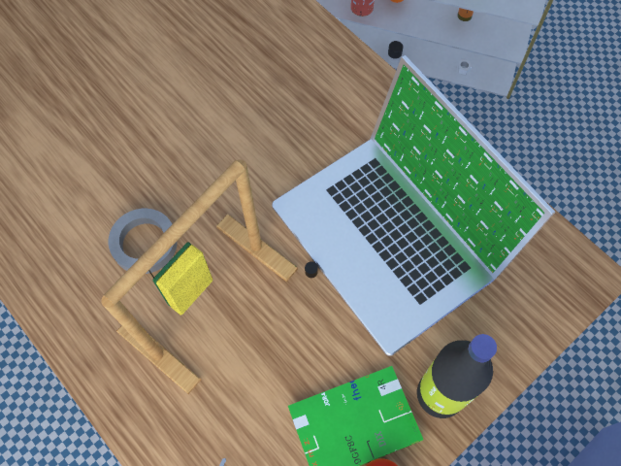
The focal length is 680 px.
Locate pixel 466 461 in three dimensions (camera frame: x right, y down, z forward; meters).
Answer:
(0.372, 0.546, 1.622)

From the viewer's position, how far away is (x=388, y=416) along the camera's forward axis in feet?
3.428

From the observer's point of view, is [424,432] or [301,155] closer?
[424,432]

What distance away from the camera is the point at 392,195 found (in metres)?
1.200

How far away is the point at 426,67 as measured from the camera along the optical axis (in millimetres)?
2078

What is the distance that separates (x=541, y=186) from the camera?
1917 mm

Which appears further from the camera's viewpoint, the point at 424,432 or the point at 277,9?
the point at 277,9

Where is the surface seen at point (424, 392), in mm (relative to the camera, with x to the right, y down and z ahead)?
(169, 237, 1008)

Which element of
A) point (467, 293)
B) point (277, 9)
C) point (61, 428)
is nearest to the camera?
point (467, 293)

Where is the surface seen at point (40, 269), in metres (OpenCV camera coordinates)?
(-0.463, 0.062, 1.163)

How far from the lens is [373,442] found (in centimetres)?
103.0

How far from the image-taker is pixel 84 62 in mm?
1337

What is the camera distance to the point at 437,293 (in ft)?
3.699

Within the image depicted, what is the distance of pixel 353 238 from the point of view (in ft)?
3.834

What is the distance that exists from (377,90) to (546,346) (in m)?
0.561

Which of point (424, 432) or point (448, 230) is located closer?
point (424, 432)

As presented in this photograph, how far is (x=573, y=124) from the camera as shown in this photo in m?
1.998

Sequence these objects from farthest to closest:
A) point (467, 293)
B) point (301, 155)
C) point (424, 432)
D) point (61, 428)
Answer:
point (61, 428) > point (301, 155) > point (467, 293) > point (424, 432)

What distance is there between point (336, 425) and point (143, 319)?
36.1 centimetres

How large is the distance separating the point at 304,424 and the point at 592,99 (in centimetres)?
148.2

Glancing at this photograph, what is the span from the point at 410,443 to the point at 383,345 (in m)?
0.156

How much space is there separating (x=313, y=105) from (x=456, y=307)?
468 mm

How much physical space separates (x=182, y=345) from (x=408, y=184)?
1.568 feet
